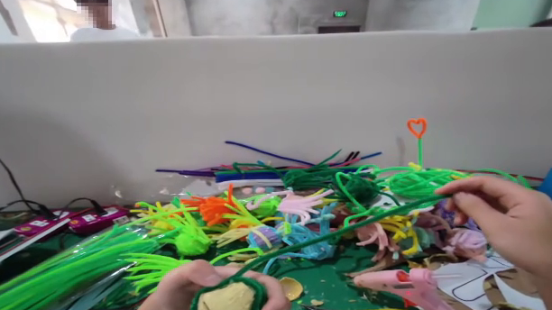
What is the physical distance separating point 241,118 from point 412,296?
84.3cm

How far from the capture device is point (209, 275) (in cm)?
17.2

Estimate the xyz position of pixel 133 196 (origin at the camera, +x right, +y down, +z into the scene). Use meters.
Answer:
(-0.311, 0.120, 0.620)

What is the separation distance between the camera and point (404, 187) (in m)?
0.42

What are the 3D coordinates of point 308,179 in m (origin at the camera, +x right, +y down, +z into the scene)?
(0.059, 0.059, 0.519)

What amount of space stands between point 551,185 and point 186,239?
2.041ft

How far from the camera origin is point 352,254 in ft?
1.42

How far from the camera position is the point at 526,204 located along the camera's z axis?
198mm

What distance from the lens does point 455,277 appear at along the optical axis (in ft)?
1.15

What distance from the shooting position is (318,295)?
0.34m

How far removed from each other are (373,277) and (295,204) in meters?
0.19

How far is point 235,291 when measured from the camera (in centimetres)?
15.8

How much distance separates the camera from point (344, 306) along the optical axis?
1.047 feet

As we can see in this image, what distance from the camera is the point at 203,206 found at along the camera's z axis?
464 millimetres

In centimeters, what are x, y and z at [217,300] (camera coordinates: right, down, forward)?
(-3.6, 11.5, 15.1)
